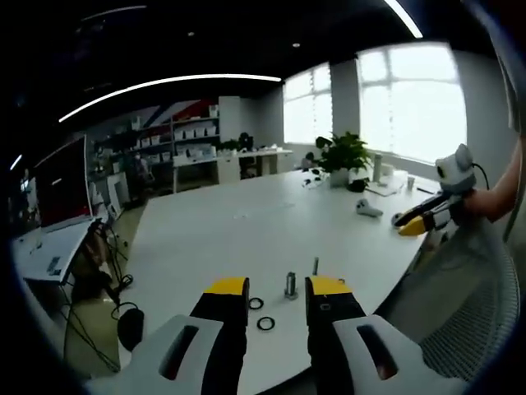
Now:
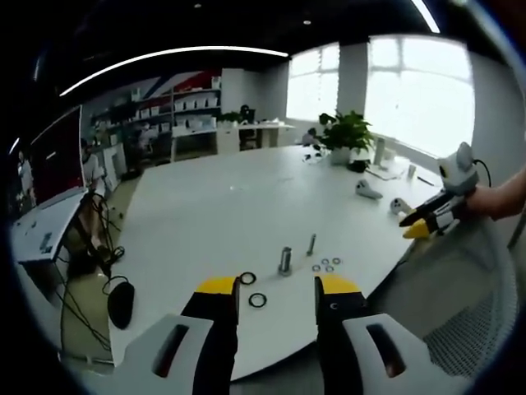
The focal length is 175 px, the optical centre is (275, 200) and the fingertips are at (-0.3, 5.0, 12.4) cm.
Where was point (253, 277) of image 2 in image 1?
[260, 302]
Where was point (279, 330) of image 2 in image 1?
[287, 350]
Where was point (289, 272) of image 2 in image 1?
[295, 296]
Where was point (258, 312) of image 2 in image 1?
[266, 334]
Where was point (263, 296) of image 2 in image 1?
[271, 319]
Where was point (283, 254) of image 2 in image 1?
[288, 279]
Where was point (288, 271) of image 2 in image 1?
[294, 295]
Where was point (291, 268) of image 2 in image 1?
[296, 292]
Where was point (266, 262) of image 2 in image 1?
[272, 287]
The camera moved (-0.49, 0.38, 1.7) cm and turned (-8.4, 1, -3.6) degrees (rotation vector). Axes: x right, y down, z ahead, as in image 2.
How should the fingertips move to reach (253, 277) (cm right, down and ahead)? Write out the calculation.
Same point in image 1: (260, 302)
Lens distortion: too large to triangulate
Depth ≈ 33.7 cm
Right of the camera ≈ -4.5 cm
Down from the camera ≈ 16.1 cm
Offset = (right, down, depth) - fingertips = (-4.5, 16.1, 33.7) - (-0.3, 5.0, 12.4) = (-4.2, 11.1, 21.3) cm
If I closed now, would that point be between the fingertips? no
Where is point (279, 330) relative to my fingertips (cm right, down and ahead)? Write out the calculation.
Same point in image 1: (287, 350)
Lens distortion: too large to triangulate
Depth ≈ 23.6 cm
Right of the camera ≈ 0.6 cm
Down from the camera ≈ 22.0 cm
Offset = (right, down, depth) - fingertips = (0.6, 22.0, 23.6) - (-0.3, 5.0, 12.4) = (0.9, 17.0, 11.2) cm
If I closed now, would that point be between the fingertips? no
